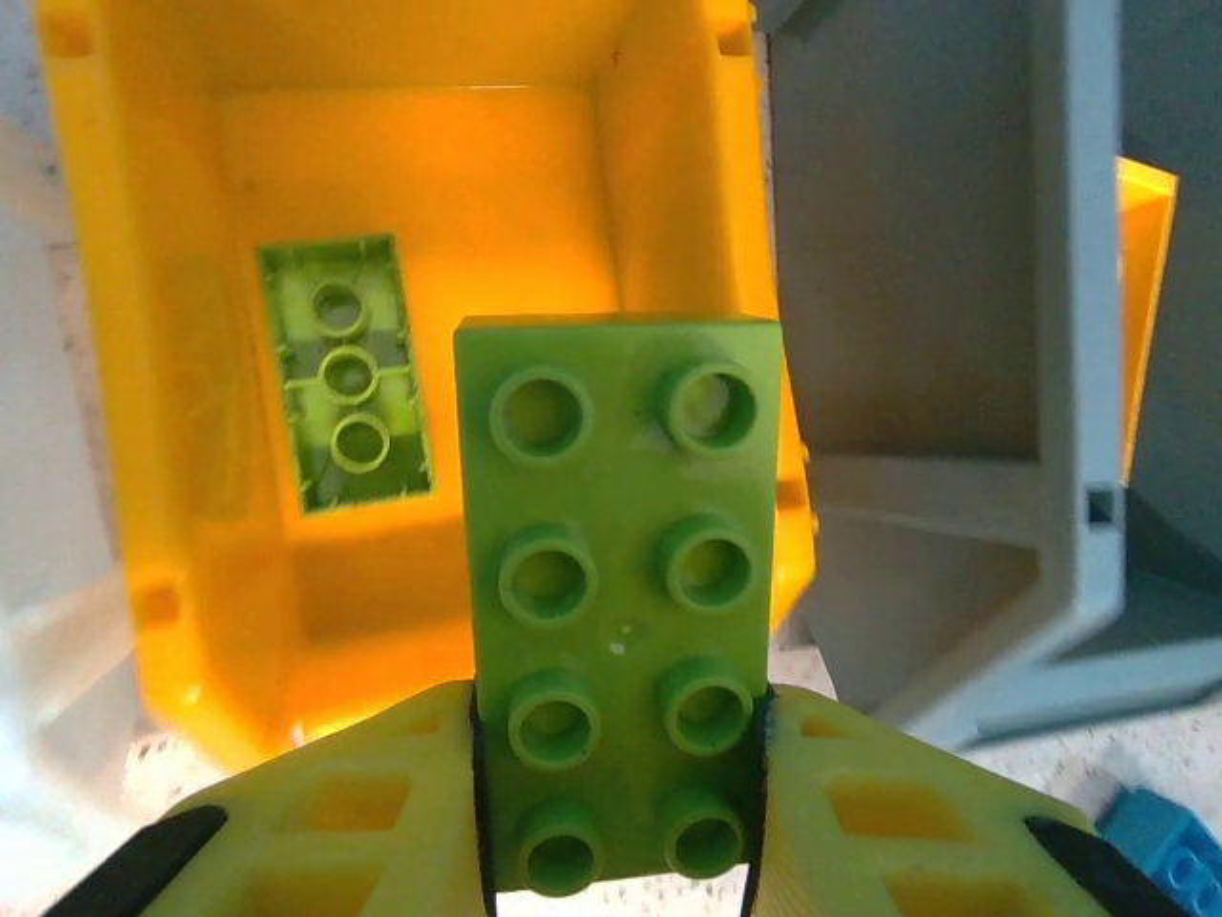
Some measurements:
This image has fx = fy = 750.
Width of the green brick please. Approximately 1.2 inches.
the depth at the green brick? Approximately 3.1 inches.
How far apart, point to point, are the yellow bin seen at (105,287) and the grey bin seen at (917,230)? Approximately 5.9 inches.
